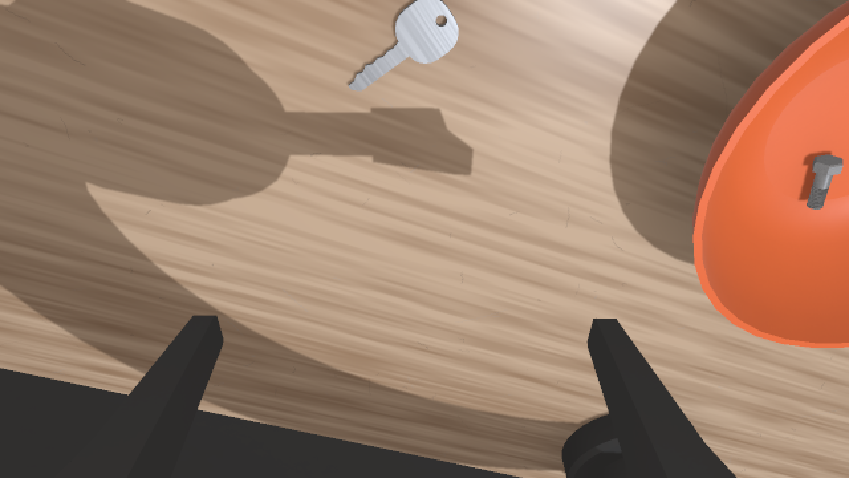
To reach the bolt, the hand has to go right.
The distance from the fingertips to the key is 104 mm.
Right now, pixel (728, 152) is 117 mm from the gripper tips.
